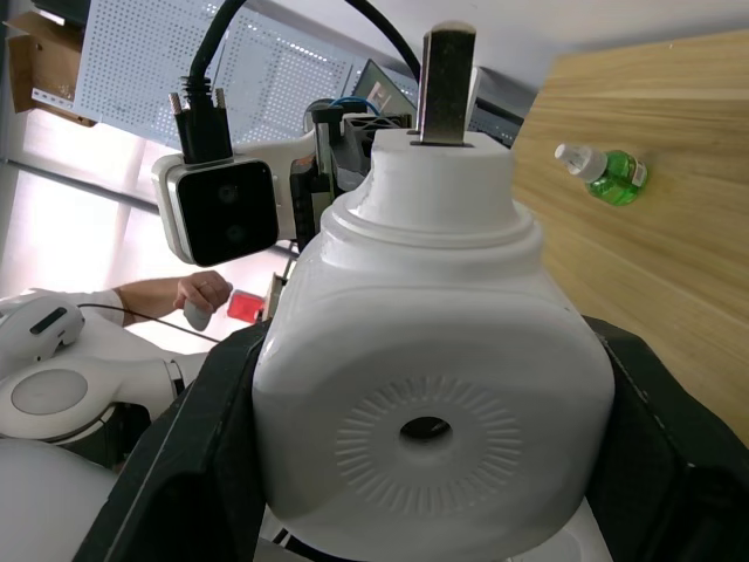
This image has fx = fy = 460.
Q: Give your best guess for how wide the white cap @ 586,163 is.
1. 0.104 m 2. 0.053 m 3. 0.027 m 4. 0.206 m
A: 3
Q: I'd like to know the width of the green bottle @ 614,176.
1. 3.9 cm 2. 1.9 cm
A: 1
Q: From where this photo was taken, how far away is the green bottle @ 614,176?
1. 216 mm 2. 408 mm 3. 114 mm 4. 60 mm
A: 2
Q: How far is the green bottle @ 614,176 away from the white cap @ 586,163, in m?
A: 0.028 m
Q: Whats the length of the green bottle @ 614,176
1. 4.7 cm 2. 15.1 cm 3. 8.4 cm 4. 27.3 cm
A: 3
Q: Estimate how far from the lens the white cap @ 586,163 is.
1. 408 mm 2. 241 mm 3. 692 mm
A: 1
